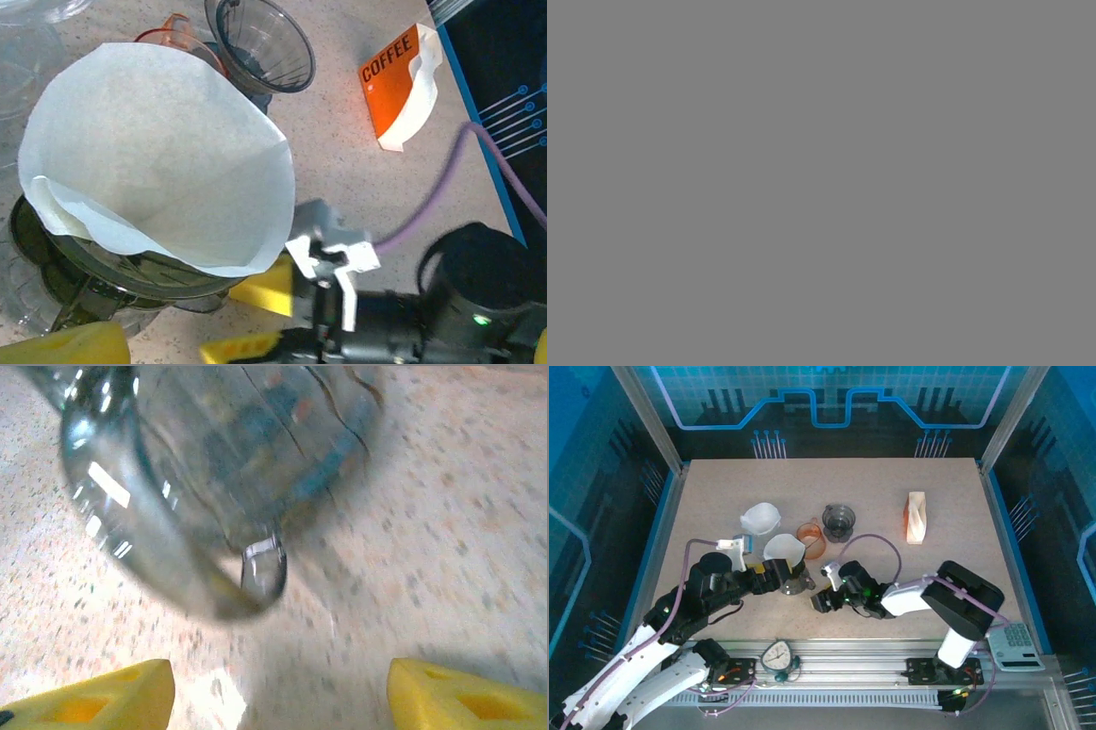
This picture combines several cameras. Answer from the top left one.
Ignore everything else; how wide is the white paper coffee filter at [155, 159] (mm)? Reply in plain English.
Answer:
For the white paper coffee filter at [155, 159], the width is 102 millimeters.
I want to know how far the white paper coffee filter at [155, 159] is from the camera. I need it in mm. Reply in plain English.
Answer:
From where the picture was taken, the white paper coffee filter at [155, 159] is about 204 millimeters away.
